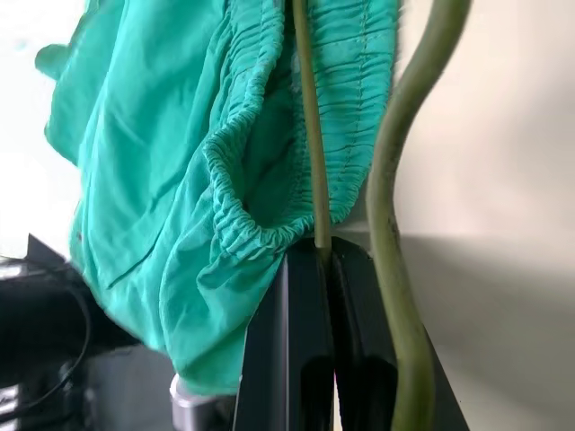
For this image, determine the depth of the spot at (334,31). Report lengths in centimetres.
Around 9.3 cm.
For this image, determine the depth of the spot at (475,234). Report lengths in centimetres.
Around 8.2 cm.
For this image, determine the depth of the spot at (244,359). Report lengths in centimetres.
Around 6.1 cm.
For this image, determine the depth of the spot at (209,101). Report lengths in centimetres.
Around 12.7 cm.
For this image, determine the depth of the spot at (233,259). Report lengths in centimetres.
Around 8.8 cm.
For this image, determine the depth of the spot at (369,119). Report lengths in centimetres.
Around 9.1 cm.
